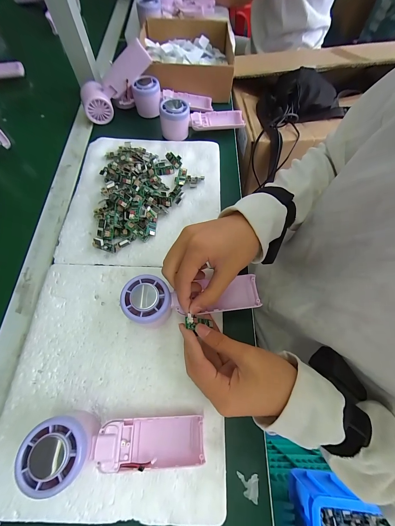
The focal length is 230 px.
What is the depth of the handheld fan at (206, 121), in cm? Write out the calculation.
Endpoints: (160, 120), (244, 121)
True size ≈ 16.5 cm
Size in the image = √((244 - 160)² + (121 - 120)²) = 84 px
Distance from the camera = focal length · true size / size in the image = 230 · 16.5 / 84 = 45.2 cm
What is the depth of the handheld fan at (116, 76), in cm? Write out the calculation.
Endpoints: (85, 113), (149, 56)
True size ≈ 16.8 cm
Size in the image = √((149 - 85)² + (113 - 56)²) = 86 px
Distance from the camera = focal length · true size / size in the image = 230 · 16.8 / 86 = 44.9 cm
